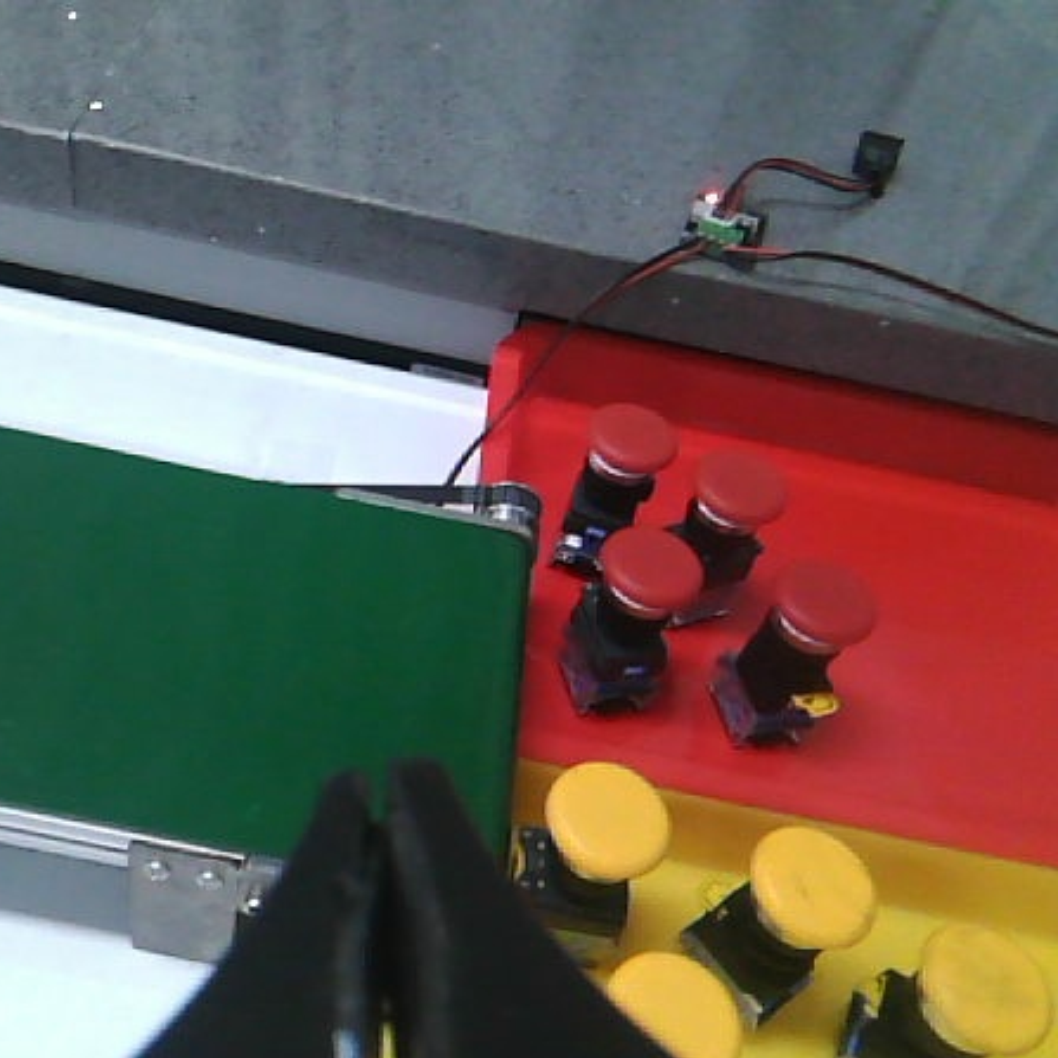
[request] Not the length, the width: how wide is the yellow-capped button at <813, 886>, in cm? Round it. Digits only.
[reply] 4
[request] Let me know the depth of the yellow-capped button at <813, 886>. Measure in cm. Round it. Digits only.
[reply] 35
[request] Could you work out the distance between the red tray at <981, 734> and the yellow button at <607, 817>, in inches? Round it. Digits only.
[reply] 9
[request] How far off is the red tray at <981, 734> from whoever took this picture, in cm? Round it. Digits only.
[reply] 49
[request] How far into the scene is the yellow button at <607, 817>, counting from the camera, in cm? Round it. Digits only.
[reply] 36
